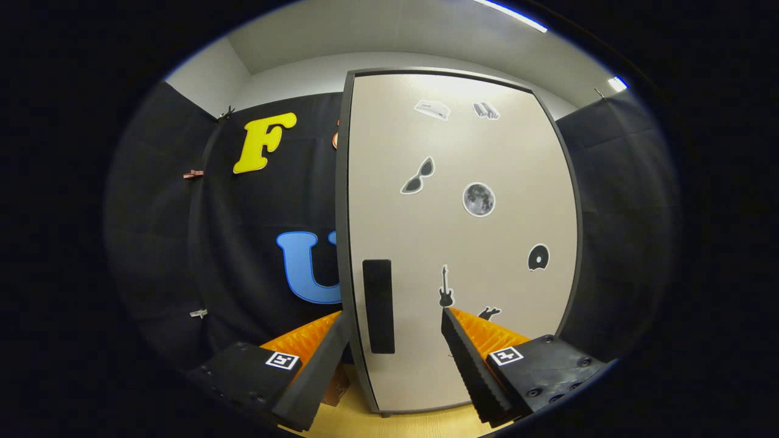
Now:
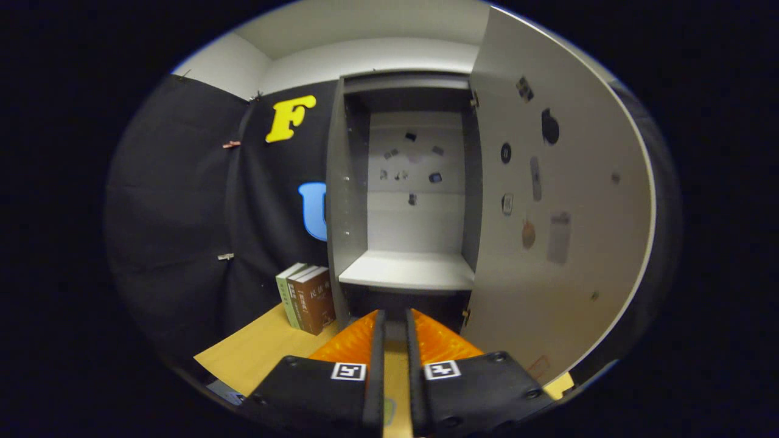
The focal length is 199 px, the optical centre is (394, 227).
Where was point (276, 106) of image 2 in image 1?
[248, 125]
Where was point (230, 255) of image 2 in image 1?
[203, 311]
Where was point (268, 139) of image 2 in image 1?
[236, 168]
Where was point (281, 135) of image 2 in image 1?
[252, 164]
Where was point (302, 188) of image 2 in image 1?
[280, 235]
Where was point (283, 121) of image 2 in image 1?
[256, 145]
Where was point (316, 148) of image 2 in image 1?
[298, 182]
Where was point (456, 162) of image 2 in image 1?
hidden
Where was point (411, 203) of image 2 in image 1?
hidden
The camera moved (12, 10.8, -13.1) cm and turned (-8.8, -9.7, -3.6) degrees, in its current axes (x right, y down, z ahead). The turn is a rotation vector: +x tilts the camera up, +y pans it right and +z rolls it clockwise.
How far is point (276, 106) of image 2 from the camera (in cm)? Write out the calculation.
Same point in image 1: (248, 125)
Lens distortion: too large to triangulate
Estimated depth ≈ 74.4 cm
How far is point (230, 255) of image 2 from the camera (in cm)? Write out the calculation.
Same point in image 1: (203, 311)
Lens distortion: too large to triangulate
Estimated depth ≈ 78.2 cm
